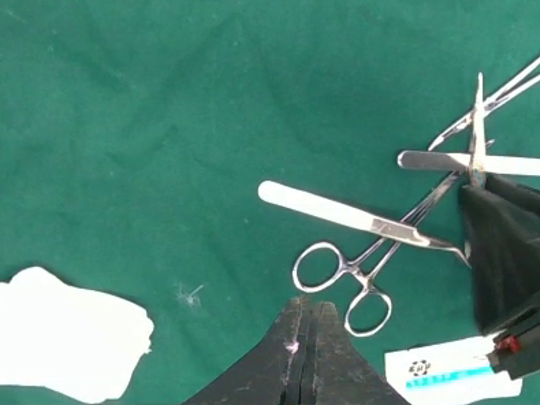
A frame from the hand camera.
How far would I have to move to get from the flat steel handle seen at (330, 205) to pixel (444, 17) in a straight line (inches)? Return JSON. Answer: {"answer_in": 4.1}
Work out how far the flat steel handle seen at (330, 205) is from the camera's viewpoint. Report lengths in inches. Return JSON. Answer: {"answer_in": 10.5}
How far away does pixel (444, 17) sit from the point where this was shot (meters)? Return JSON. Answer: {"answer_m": 0.255}
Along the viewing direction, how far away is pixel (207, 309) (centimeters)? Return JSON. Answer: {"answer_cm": 27.0}
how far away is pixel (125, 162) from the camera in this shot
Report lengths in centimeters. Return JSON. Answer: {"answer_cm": 24.8}
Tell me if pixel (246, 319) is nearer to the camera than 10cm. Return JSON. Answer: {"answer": false}
